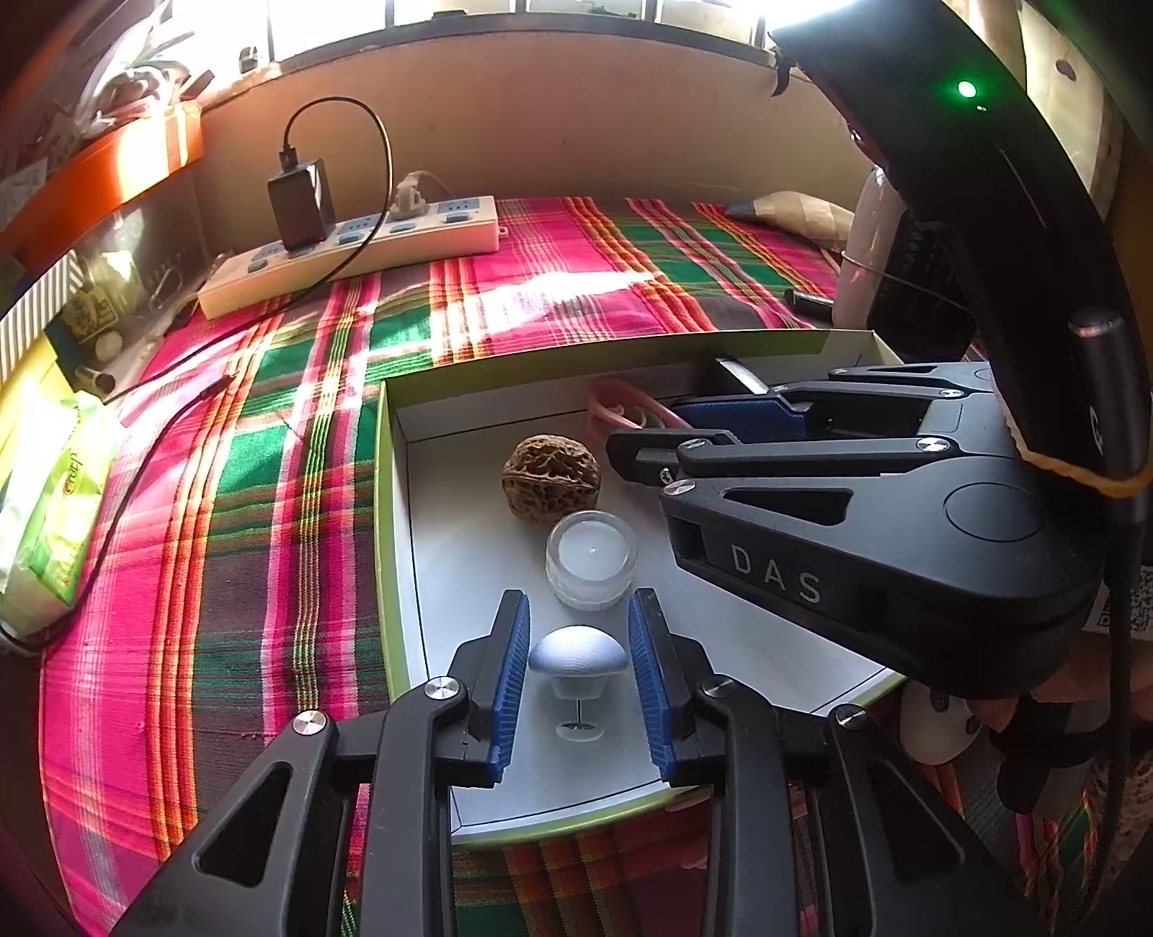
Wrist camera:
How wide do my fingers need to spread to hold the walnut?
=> 0.030 m
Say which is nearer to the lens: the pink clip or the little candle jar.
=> the little candle jar
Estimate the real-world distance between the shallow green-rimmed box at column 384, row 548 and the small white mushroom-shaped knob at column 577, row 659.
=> 0.058 m
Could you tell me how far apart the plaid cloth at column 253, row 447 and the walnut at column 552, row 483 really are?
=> 0.151 m
